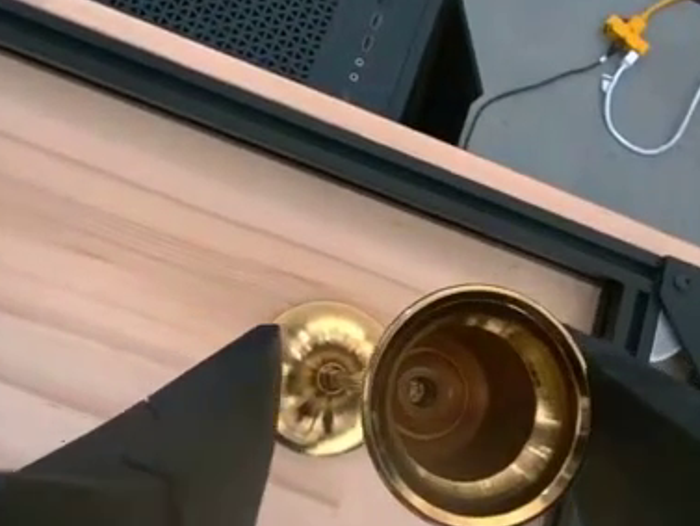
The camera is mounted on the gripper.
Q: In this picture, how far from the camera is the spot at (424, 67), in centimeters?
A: Somewhere near 50 cm.
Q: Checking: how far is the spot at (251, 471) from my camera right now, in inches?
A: Estimated at 3 in.
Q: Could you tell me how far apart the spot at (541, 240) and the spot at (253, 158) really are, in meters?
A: That's roughly 0.14 m.
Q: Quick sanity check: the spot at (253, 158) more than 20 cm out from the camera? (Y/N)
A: Y.
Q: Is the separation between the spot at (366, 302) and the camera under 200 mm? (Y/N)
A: N.
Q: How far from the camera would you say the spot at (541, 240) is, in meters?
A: I'd say 0.28 m.
